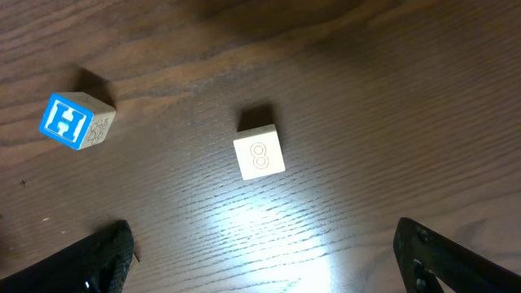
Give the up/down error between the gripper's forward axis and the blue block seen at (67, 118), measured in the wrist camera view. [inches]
0.6 inches up
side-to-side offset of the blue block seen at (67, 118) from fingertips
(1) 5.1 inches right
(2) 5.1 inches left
(2) 5.1 inches left
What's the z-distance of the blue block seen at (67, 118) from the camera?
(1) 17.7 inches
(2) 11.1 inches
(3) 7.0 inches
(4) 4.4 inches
(3) 7.0 inches
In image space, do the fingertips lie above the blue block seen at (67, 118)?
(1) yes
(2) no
(2) no
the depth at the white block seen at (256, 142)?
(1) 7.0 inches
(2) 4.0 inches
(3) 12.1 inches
(1) 7.0 inches
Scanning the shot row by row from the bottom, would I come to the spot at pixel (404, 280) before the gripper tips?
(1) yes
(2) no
(1) yes
